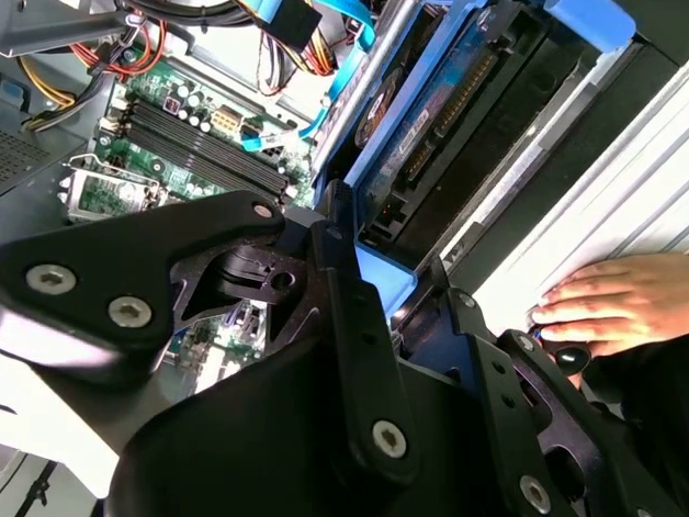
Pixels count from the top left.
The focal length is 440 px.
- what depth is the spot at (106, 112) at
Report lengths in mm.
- The spot at (106, 112) sits about 322 millimeters away.
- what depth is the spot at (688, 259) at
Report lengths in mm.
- The spot at (688, 259) sits about 408 millimeters away.
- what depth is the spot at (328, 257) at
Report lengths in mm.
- The spot at (328, 257) sits about 107 millimeters away.
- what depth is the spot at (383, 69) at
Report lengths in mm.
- The spot at (383, 69) sits about 182 millimeters away.
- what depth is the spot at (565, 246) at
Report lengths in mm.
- The spot at (565, 246) sits about 416 millimeters away.
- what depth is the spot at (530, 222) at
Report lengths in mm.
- The spot at (530, 222) sits about 206 millimeters away.
